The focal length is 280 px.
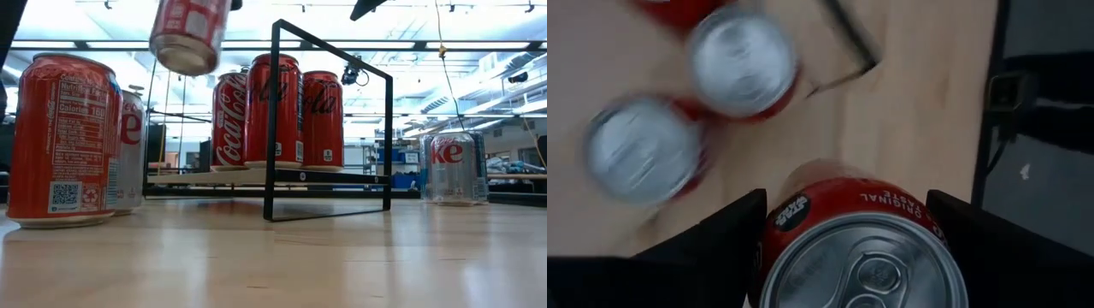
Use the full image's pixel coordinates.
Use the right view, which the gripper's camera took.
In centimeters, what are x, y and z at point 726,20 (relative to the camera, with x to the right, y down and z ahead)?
(-4.9, -7.0, 14.0)

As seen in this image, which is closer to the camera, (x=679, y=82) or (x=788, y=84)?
(x=788, y=84)

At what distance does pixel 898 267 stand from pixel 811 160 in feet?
0.865

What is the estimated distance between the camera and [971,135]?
37.5cm

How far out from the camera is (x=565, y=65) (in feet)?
0.755

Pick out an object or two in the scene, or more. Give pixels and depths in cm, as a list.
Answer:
- red canned beverage [859,256]: 7.2 cm

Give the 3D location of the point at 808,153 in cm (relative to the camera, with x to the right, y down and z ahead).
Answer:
(-1.7, -0.4, 33.1)

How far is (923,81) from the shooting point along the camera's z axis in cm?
34.8

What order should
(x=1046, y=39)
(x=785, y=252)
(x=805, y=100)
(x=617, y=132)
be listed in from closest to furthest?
(x=785, y=252), (x=617, y=132), (x=805, y=100), (x=1046, y=39)

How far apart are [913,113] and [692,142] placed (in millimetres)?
282

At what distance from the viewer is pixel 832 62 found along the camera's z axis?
320 millimetres

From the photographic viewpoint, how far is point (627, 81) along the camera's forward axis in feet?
0.793

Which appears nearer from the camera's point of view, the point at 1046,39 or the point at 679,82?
the point at 679,82

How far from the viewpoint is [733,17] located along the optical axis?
141mm

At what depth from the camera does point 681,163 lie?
147 millimetres

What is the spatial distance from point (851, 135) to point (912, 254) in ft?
0.893

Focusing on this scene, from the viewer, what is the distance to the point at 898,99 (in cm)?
34.5

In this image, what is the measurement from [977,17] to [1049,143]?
209 millimetres
